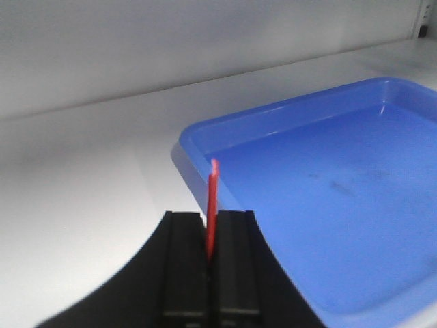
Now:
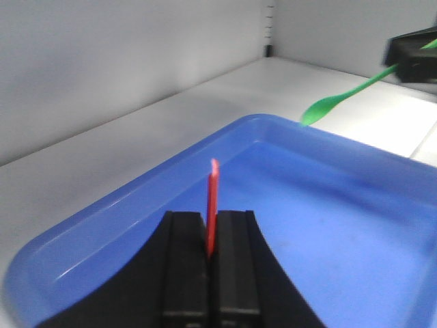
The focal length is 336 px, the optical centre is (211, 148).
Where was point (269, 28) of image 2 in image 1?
[428, 8]
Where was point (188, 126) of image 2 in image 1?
[321, 83]
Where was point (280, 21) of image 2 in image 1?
out of view
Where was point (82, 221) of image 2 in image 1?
[227, 120]
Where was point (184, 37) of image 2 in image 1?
[337, 4]
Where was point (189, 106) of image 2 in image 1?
[326, 68]
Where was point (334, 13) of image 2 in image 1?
out of view
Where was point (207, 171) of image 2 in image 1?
[330, 115]
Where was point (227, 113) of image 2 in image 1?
[362, 79]
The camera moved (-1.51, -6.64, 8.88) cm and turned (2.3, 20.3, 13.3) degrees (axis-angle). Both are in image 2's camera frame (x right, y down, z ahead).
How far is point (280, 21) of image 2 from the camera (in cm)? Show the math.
Match in image 1: out of view, so can't triangulate
Estimated depth ≈ 68.8 cm
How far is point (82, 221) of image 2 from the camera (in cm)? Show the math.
Match in image 1: (227, 120)
Lens distortion: small
With the camera's turn undone = (227, 120) rotated by (-2.3, -20.3, -13.3) degrees = (100, 144)
Parallax in y = 144 - 221 = -77 px
Pixels from centre = 144 - 148 = -4 px
Depth = (focal length * move down - pixels from centre * move ahead) / parallax = (336 * (-6.64) - (-4) * 8.88) / (-77) = (-2231.04 - (-35.52)) / (-77) = -2195.52 / (-77) = 28.5 cm
